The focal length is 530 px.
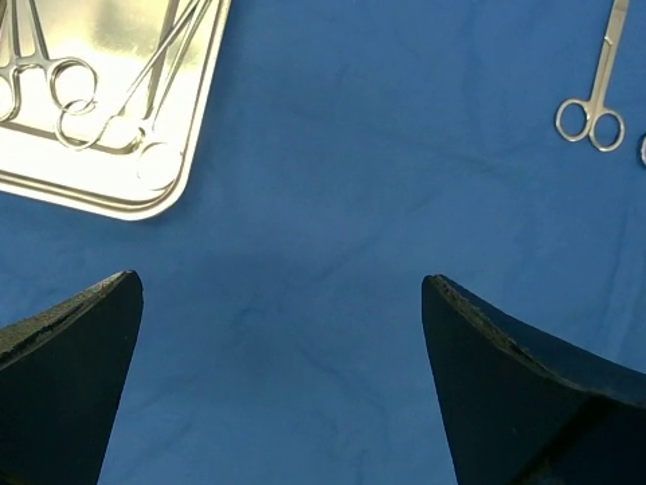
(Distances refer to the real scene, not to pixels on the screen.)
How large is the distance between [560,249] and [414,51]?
166 millimetres

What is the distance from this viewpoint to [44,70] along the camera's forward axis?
0.288 m

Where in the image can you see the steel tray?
(35, 180)

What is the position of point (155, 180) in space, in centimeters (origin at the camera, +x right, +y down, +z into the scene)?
(-9.9, -3.6, 30.6)

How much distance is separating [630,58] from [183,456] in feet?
1.299

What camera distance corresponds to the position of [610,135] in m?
0.366

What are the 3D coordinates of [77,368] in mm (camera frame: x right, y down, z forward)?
(-50, 26, 106)

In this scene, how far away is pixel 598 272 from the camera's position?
0.372m

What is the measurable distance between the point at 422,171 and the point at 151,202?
16.9 centimetres

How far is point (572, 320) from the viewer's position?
1.216 ft

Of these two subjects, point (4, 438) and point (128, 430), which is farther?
point (128, 430)

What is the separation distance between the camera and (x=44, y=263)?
29.8cm

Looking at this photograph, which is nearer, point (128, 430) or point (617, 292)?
point (128, 430)

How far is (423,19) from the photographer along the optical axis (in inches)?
13.11

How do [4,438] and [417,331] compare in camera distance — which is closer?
[4,438]

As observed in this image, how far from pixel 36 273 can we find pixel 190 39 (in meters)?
0.163

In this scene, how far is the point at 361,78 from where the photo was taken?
32.8 cm

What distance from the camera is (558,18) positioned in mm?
351
